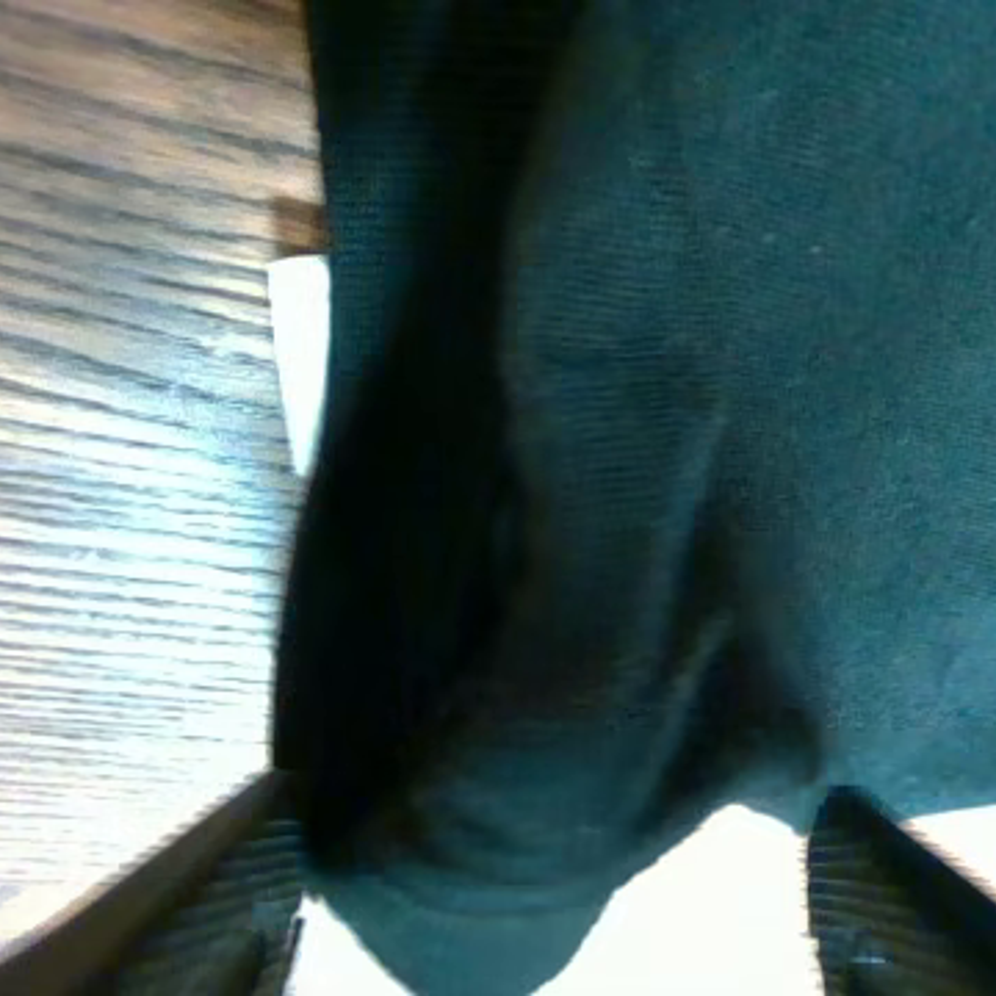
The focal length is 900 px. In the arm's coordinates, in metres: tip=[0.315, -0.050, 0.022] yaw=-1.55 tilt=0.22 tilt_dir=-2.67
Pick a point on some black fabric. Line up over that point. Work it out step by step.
Black fabric: pixel (883, 466)
Going straight down, the gripper lands at: (545, 695)
Gap right in the image ≈ 0.040 m
Gap up in the image ≈ 0.025 m
Image right, in the arm's axes = (cos(yaw), sin(yaw)) = (cos(-1.55), sin(-1.55)) = (0.021, -1.000)
Image up, in the arm's axes = (-sin(yaw), cos(yaw)) = (1.000, 0.021)
Move = gap right × image right + gap up × image up = 0.040 × (0.021, -1.000) + 0.025 × (1.000, 0.021) = (0.026, -0.039) m
Goal = tip + move = (0.315, -0.050) + (0.026, -0.039) = (0.341, -0.089) m
Distance to move = √(0.026² + (-0.039)²) = 0.047 m
Lined up to begin with (within 0.02 m)? 0.047 ≥ 0.02, so no
